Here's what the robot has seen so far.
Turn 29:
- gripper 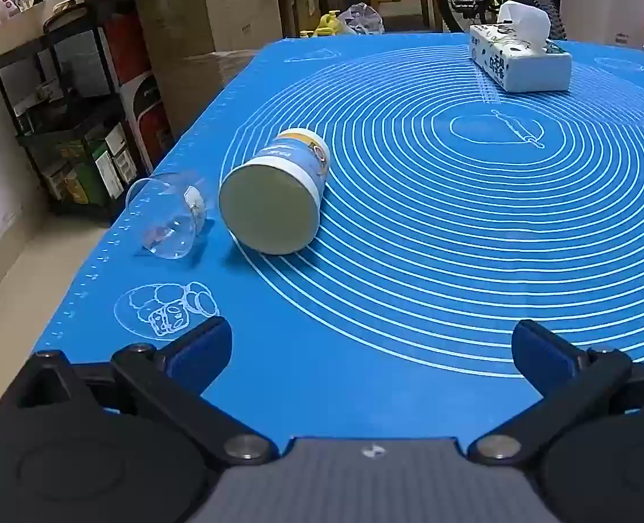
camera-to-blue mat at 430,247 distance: 286 millimetres.
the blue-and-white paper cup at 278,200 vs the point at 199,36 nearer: The blue-and-white paper cup at 278,200.
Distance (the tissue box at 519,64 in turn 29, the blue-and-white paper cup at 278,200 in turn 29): 339 millimetres.
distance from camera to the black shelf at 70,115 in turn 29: 934 millimetres.
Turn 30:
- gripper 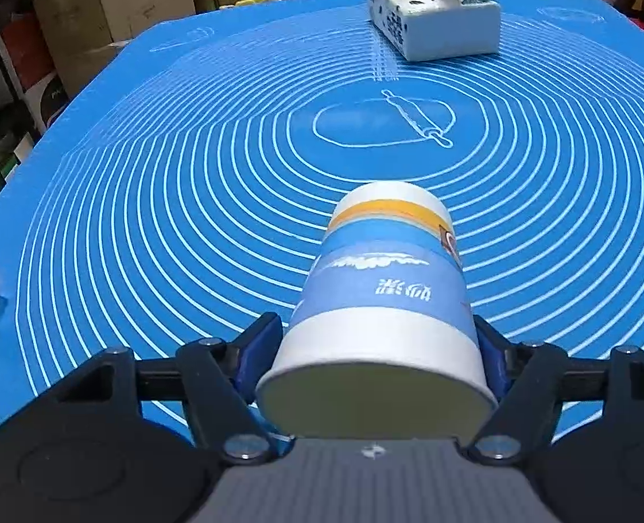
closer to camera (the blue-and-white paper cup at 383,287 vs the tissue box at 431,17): The blue-and-white paper cup.
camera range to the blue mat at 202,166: 275 millimetres.
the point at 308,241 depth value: 217 millimetres.
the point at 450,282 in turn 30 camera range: 120 millimetres.
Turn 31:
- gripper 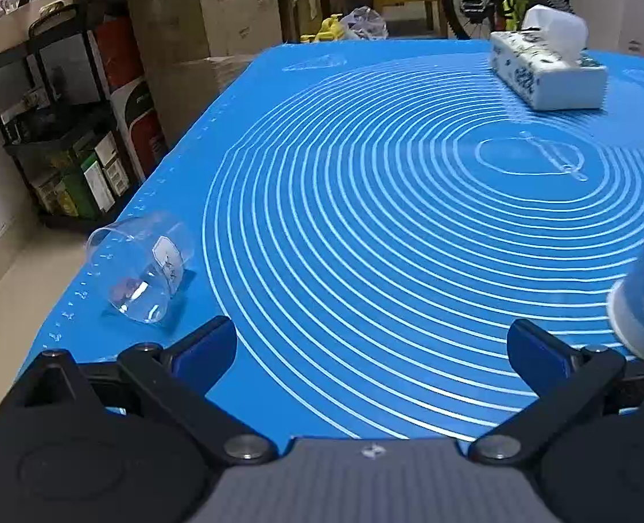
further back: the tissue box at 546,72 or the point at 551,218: The tissue box at 546,72.
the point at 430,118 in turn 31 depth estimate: 391 millimetres.
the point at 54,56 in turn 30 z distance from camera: 861 millimetres.
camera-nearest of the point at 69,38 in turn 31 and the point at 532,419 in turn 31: The point at 532,419 in turn 31.
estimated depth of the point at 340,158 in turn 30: 258 millimetres.
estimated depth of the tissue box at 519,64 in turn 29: 410 millimetres.
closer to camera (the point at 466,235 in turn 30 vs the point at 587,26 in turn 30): The point at 466,235 in turn 30.
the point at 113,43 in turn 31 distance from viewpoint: 923 millimetres.
